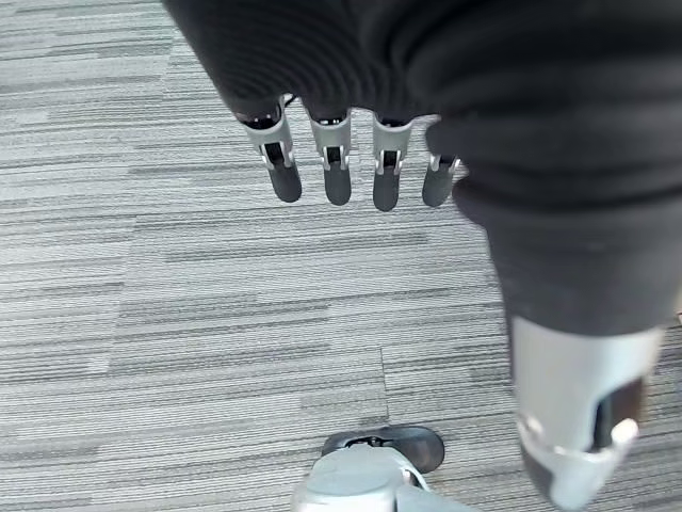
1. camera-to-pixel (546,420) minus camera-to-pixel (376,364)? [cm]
-41.5 centimeters
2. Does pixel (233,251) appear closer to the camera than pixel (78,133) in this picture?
yes
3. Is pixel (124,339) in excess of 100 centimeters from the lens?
no
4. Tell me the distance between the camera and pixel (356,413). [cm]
47.6 centimeters
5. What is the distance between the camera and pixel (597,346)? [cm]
6.9 centimeters
